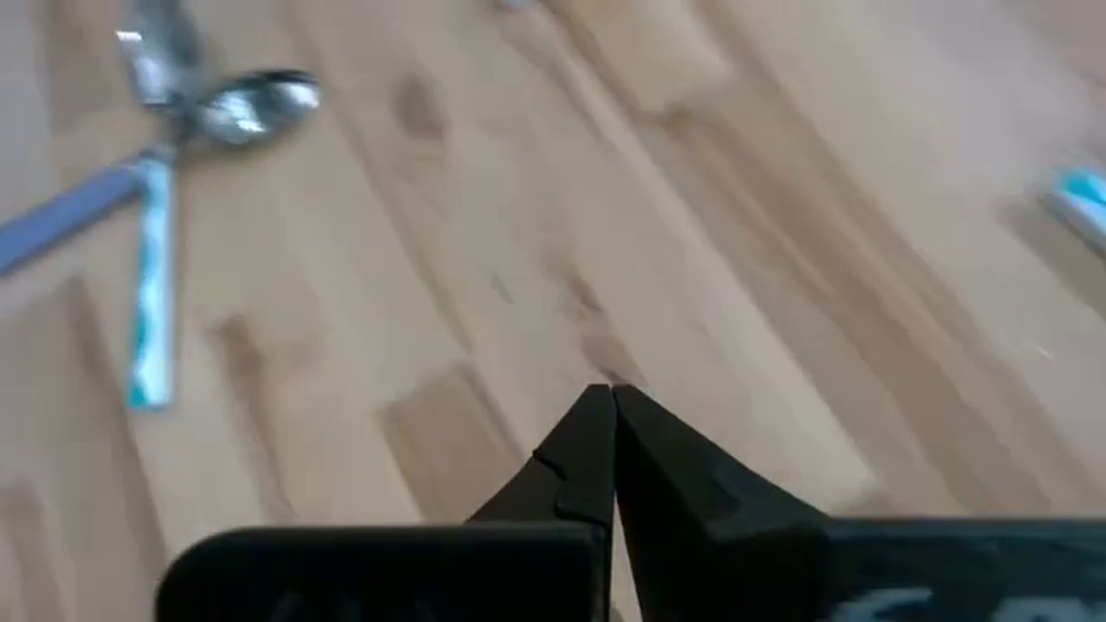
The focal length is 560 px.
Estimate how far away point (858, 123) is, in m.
0.194
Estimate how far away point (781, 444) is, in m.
0.175
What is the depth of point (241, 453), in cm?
20.4
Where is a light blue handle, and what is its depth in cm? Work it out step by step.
Location: (156, 330)
Edges: (150, 409), (160, 158)
Apparent size = √((160 - 150)² + (409 - 158)²) = 251 px
Physical size ≈ 10.5 cm
Depth = focal length · physical size / apparent size = 560 · 10.5 / 251 = 23.4 cm
